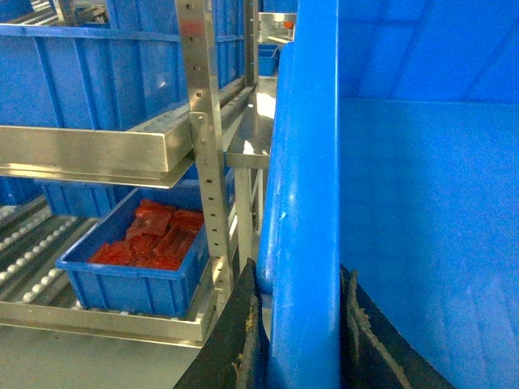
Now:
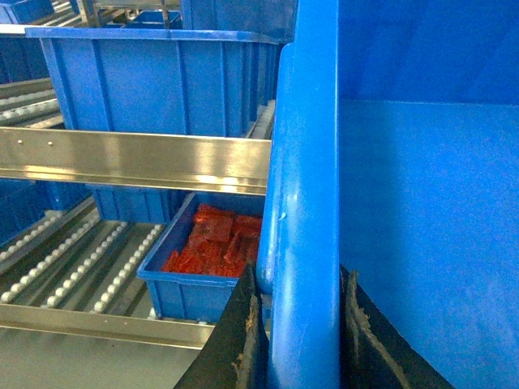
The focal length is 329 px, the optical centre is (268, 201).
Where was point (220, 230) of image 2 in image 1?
[157, 224]
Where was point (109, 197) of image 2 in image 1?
[58, 192]
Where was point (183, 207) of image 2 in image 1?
[122, 201]
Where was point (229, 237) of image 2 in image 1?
[165, 230]
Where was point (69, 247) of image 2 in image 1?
[14, 241]
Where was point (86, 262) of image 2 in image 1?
[26, 255]
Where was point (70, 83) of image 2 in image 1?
out of view
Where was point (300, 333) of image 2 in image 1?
moved
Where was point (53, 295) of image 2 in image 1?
out of view
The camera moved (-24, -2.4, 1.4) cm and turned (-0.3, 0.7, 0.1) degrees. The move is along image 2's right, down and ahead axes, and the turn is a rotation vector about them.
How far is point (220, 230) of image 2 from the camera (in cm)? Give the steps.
In image 1: (157, 224)
Lens distortion: small
Without the rotation = (157, 224) rotated by (0.3, -0.7, -0.1) degrees = (153, 223)
Disparity in x = 153 - 220 = -67 px
Pixels from centre = 153 - 268 = -115 px
Depth = (focal length · move right - pixels from centre · move ahead) / disparity = (329 · (-24) - (-115) · 1.4) / (-67) = (-7896 - (-161)) / (-67) = -7735 / (-67) = 115.4 cm
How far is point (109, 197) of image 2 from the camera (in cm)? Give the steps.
In image 1: (58, 192)
Lens distortion: small
Without the rotation = (58, 192) rotated by (0.3, -0.7, -0.1) degrees = (52, 191)
Disparity in x = 52 - 109 = -57 px
Pixels from centre = 52 - 268 = -216 px
Depth = (focal length · move right - pixels from centre · move ahead) / disparity = (329 · (-24) - (-216) · 1.4) / (-57) = (-7896 - (-302.4)) / (-57) = -7593.6 / (-57) = 133.2 cm
